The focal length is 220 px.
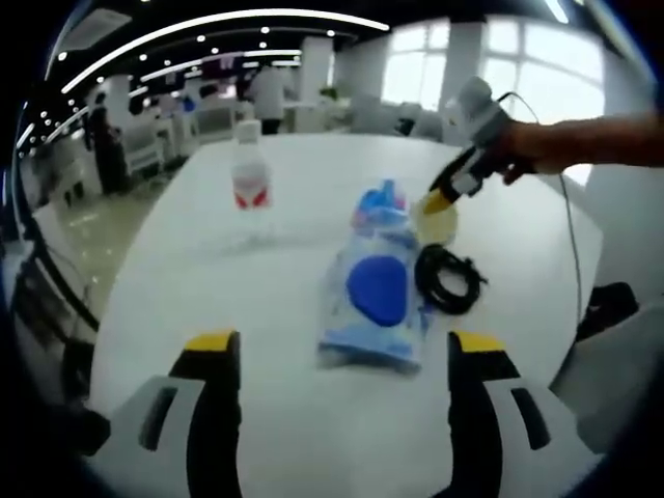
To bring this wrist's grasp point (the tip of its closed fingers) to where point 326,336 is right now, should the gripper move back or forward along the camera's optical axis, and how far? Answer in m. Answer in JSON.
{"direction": "forward", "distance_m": 0.069}

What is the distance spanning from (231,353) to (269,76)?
109.83 inches

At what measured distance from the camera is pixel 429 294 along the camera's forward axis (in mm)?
254

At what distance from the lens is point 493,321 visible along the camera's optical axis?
237mm

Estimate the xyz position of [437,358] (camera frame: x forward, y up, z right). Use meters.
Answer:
(0.199, -0.122, 0.104)

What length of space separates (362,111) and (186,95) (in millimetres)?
2514

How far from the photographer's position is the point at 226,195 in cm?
43.1

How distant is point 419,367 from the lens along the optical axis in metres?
0.192

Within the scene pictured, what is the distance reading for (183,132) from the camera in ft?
7.693

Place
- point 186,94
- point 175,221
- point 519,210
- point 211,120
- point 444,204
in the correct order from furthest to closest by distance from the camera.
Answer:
point 186,94
point 211,120
point 519,210
point 175,221
point 444,204

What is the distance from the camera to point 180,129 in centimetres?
228.7

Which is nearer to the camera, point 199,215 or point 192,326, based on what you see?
point 192,326

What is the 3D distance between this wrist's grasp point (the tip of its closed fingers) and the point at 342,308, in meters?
0.110

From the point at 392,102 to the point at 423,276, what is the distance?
2983 millimetres

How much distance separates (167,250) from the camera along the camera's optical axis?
0.281 metres

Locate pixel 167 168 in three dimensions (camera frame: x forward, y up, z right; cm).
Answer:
(228.5, 108.2, -246.7)

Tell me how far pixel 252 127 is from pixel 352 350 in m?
0.272

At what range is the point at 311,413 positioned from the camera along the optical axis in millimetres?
150

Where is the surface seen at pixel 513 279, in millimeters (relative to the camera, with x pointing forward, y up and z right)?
(302, -62, 305)

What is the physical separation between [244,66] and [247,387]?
10.811ft

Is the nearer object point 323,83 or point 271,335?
point 271,335

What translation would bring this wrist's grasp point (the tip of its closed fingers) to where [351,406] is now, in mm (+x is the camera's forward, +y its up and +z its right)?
(35, -94, 12)

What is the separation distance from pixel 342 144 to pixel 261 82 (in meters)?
2.011

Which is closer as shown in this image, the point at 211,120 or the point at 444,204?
the point at 444,204

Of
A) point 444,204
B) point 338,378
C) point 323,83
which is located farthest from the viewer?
point 323,83

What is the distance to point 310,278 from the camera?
277 mm

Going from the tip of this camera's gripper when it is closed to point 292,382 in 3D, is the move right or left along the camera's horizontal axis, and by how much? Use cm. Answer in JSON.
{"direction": "left", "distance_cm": 4.3}
